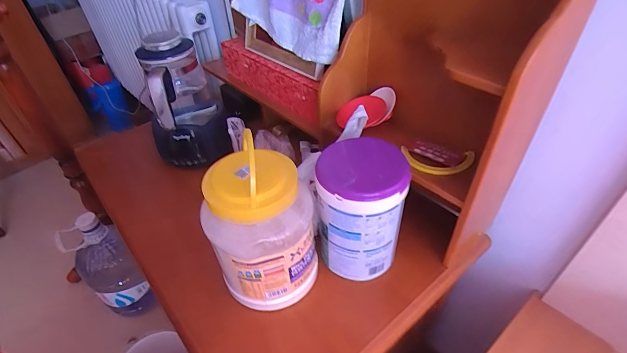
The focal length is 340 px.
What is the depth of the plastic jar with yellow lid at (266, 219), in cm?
48.9
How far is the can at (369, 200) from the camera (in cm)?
52.8
